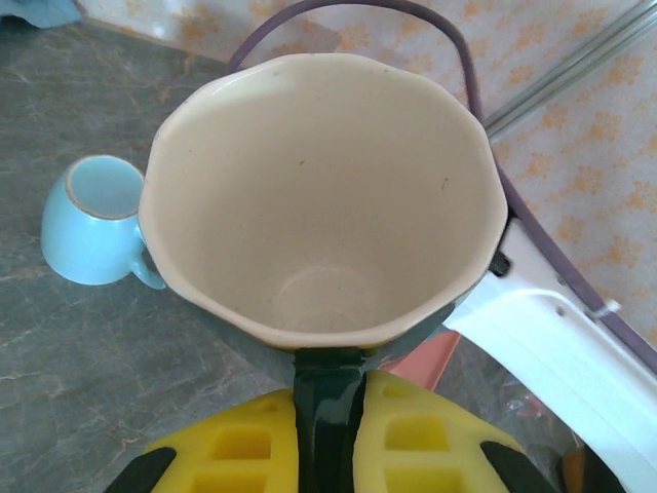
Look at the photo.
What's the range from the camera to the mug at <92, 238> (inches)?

It's 11.7 inches away.

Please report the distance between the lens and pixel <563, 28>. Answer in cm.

Pixel <563, 28> sits about 66.6 centimeters away.

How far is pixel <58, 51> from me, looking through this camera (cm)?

43.3 centimeters or so.

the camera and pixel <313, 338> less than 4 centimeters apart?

no

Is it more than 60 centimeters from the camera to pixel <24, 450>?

no

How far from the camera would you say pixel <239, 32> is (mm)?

It's about 541 millimeters away.

